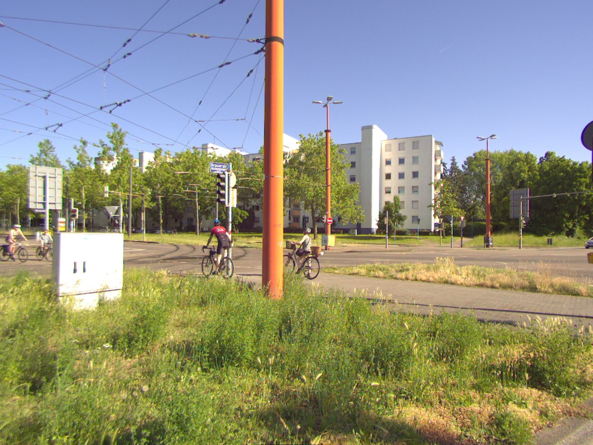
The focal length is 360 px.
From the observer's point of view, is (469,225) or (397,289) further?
(469,225)

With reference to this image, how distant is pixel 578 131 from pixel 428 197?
65.8m

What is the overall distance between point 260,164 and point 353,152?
234 feet

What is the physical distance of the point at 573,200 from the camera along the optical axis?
182ft

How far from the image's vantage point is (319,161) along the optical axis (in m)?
53.7

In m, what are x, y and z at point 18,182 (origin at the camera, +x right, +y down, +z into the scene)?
(-39.87, -5.57, 52.04)

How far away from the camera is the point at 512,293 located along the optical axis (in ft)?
28.7

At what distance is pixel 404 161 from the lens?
236ft

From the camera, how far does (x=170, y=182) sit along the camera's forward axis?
59.4 meters

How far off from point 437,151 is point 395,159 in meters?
8.28

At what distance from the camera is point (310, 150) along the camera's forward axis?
5557 centimetres

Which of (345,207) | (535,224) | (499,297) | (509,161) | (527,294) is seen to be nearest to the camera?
(499,297)

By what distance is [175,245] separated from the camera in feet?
107

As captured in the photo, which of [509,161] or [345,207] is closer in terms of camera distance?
[345,207]

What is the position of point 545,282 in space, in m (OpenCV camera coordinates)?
(6.65, 1.55, 9.80)

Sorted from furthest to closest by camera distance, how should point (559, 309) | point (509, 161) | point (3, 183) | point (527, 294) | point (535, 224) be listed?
point (509, 161), point (3, 183), point (535, 224), point (527, 294), point (559, 309)

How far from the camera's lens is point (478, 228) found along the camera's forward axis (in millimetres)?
67236

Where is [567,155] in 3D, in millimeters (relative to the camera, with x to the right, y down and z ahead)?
(45112, -10669, 61158)

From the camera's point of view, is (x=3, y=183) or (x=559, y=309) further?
(x=3, y=183)

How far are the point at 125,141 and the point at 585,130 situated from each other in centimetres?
4911

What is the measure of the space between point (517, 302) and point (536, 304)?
356mm

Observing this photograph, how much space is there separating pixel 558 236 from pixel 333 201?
1442 inches

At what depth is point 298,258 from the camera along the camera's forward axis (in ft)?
40.2
